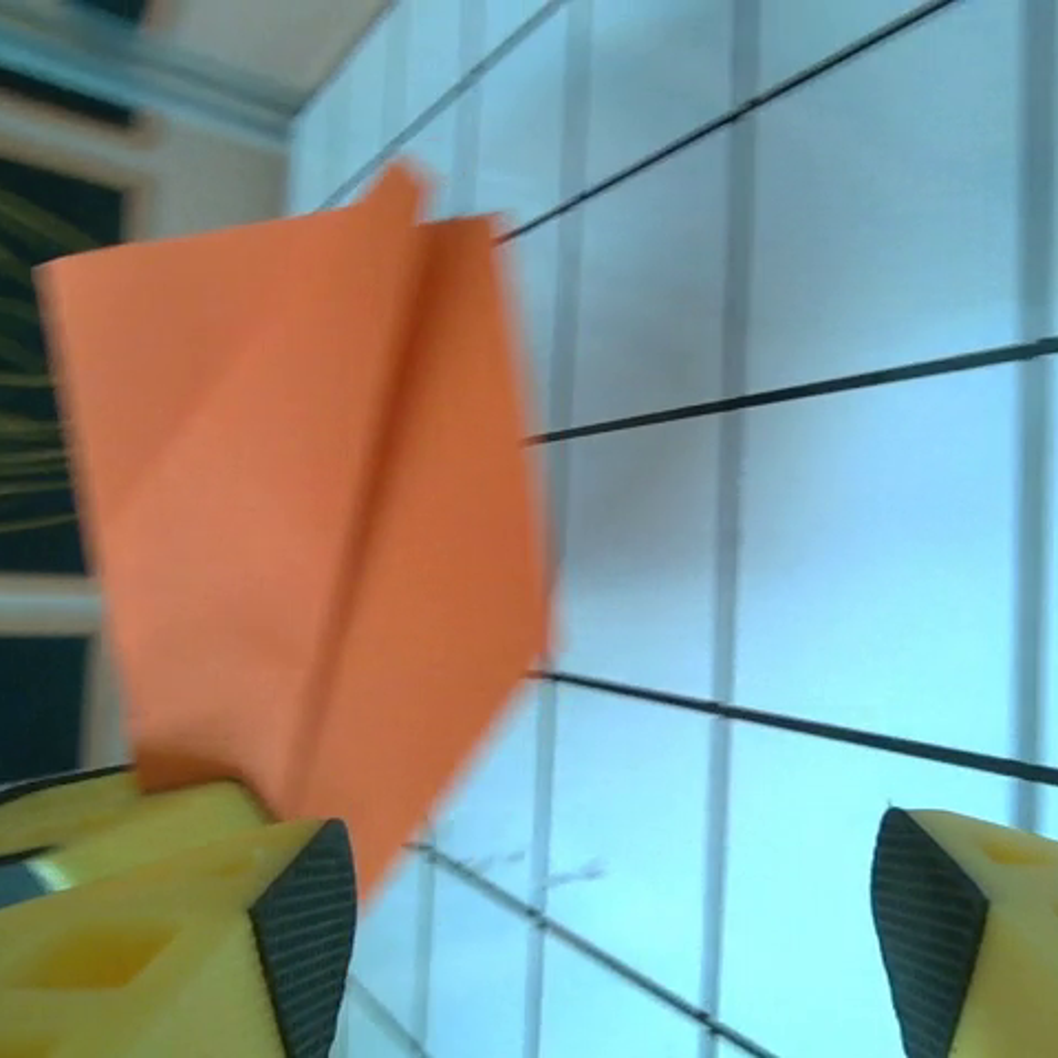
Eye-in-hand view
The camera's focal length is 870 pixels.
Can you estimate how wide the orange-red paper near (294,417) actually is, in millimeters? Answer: It's about 93 mm across.
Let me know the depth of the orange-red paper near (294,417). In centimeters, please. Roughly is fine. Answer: The depth is 18 cm.
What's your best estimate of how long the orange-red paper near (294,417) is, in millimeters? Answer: Roughly 140 mm.
